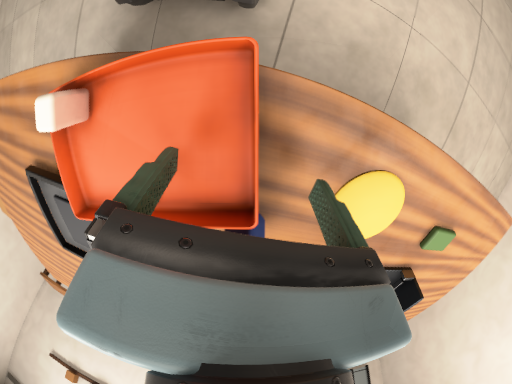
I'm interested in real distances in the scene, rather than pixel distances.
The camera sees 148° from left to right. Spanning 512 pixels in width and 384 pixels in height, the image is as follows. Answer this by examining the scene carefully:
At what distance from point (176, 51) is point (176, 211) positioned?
14.6 centimetres

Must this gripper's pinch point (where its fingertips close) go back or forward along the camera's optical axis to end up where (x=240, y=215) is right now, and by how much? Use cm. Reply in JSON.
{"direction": "forward", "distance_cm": 3.0}

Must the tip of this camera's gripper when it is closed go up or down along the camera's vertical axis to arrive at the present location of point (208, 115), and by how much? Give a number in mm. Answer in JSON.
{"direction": "up", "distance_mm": 48}

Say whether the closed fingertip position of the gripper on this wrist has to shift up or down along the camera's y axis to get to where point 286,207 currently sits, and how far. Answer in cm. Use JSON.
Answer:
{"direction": "down", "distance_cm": 3.1}

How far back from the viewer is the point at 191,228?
63mm

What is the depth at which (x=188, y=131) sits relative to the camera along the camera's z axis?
15.5 cm

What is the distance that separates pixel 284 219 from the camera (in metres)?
0.23

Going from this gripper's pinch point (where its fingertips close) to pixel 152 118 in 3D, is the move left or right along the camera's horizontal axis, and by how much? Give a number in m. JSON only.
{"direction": "left", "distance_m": 0.084}

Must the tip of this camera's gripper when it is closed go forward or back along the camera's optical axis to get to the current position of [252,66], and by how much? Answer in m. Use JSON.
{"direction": "back", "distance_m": 0.020}

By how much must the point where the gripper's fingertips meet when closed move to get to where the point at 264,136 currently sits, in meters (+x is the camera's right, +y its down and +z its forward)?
(0.014, -0.035, 0.020)

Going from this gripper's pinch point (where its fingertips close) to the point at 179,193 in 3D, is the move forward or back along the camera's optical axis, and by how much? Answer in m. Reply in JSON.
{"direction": "forward", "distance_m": 0.029}

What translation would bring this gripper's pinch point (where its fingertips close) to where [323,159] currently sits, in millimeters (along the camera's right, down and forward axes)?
(72, -17, 30)

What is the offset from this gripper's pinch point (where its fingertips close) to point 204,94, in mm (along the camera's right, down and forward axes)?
(-35, -64, -10)

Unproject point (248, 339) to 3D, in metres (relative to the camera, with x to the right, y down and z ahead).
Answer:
(-0.002, 0.035, 0.037)

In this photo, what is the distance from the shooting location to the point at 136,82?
0.13 m

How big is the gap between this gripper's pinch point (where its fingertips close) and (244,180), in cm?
2.4

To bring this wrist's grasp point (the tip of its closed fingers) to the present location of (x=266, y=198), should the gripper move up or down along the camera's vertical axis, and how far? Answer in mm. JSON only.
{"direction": "down", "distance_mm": 21}

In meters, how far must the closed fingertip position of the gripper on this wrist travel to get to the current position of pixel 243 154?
0.02

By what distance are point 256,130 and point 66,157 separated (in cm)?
21.6

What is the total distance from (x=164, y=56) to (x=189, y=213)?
14.4cm
